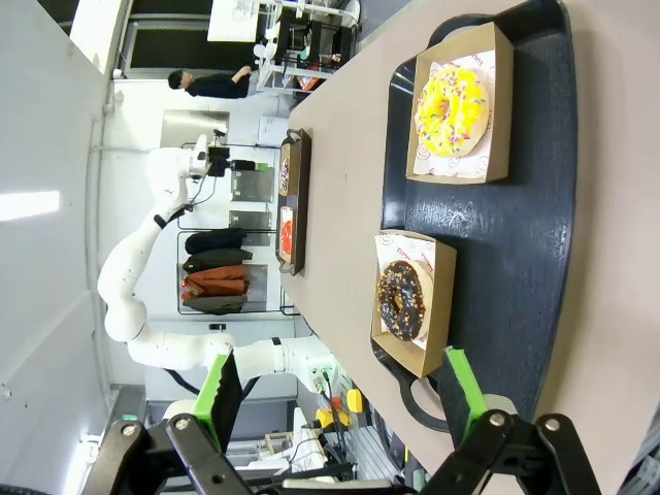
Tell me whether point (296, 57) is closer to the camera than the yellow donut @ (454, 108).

No

